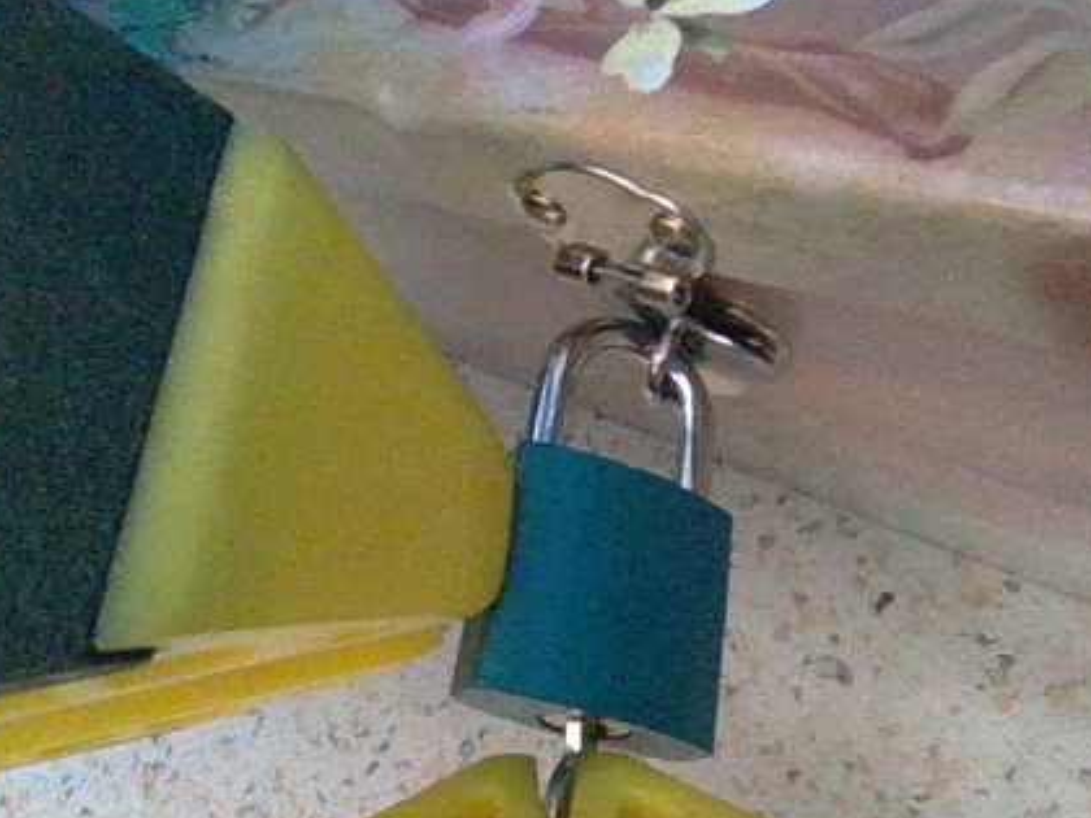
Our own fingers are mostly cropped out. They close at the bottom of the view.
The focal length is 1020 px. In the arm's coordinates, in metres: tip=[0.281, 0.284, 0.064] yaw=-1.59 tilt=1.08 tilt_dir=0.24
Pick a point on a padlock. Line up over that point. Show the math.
Padlock: at (601, 627)
Where the gripper would land: (564, 813)
Gap right in the picture ≈ 0.009 m
Gap up in the picture ≈ 0.013 m
Picture right, in the arm's axes = (cos(yaw), sin(yaw)) = (cos(-1.59), sin(-1.59)) = (-0.019, -1.000)
Picture up, in the arm's axes = (-sin(yaw), cos(yaw)) = (1.000, -0.019)
Move = gap right · picture right + gap up · picture up = 0.009 · (-0.019, -1.000) + 0.013 · (1.000, -0.019) = (0.013, -0.009) m
New position = tip + move = (0.281, 0.284) + (0.013, -0.009) = (0.294, 0.275) m
Length of the move = √(0.013² + (-0.009)²) = 0.016 m
Lined up before moving (within 0.02 m)? 0.016 < 0.02, so yes
